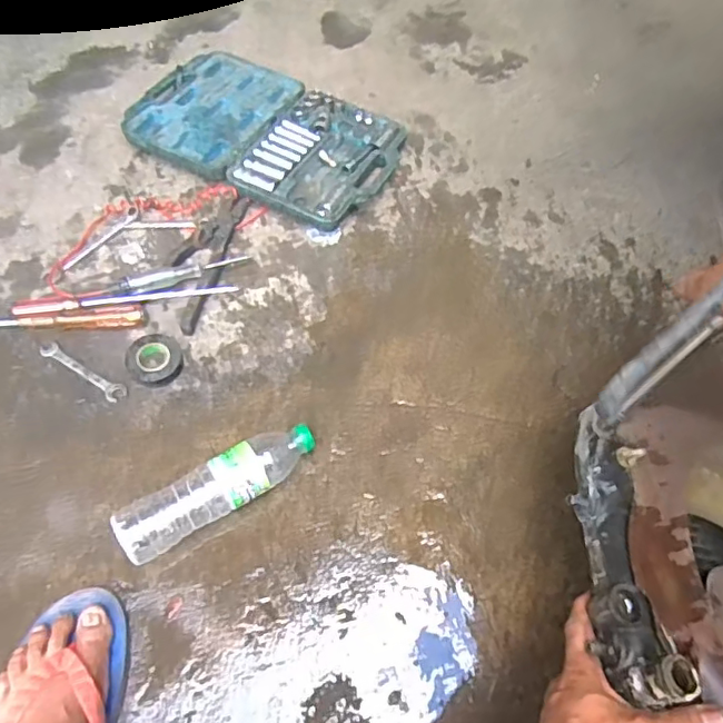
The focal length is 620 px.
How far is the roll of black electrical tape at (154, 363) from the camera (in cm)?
75.1
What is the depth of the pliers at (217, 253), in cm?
83.5
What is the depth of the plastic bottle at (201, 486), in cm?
66.8
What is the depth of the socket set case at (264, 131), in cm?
93.0
